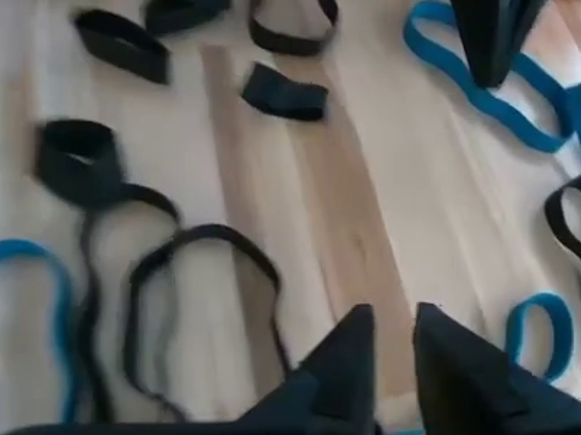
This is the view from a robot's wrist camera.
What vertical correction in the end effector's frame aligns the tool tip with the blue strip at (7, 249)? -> 0.020 m down
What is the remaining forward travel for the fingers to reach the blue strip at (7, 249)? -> approximately 0.098 m
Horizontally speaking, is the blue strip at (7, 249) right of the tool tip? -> no
